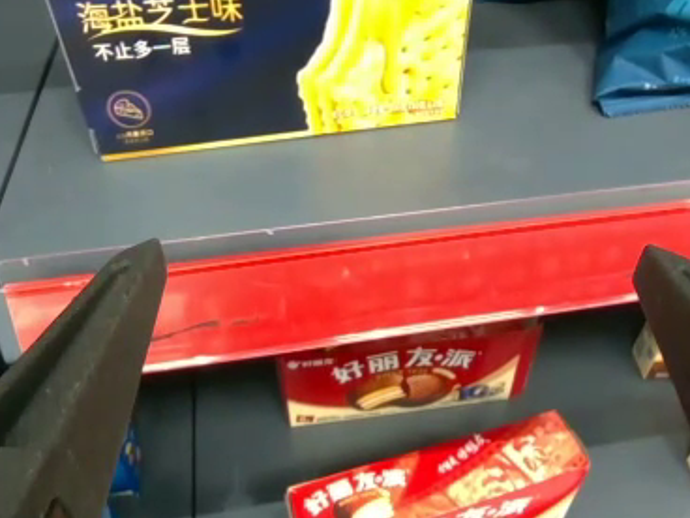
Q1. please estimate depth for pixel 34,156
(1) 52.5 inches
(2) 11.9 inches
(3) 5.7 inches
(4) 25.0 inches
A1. 2

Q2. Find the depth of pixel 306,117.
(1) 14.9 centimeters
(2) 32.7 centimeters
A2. 2

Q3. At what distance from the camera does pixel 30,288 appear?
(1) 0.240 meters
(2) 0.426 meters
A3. 1

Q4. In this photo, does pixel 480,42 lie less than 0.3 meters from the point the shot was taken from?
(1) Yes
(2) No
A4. 2

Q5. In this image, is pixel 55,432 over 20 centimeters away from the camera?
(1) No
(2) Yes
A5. 1

